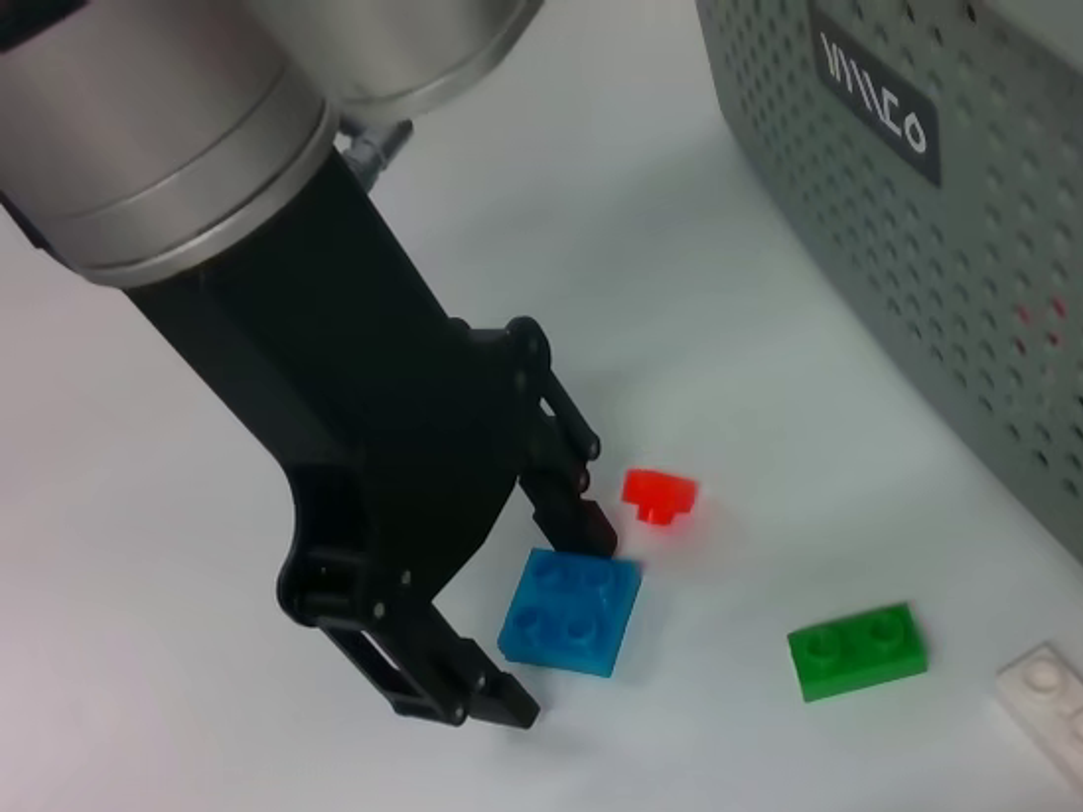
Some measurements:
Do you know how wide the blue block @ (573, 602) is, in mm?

approximately 31 millimeters

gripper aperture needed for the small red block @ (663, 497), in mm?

approximately 20 millimeters

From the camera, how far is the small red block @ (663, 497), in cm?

approximately 33.1 centimeters

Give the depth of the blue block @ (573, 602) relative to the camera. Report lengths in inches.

approximately 12.5 inches

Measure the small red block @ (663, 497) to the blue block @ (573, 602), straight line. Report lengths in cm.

approximately 3.9 centimeters

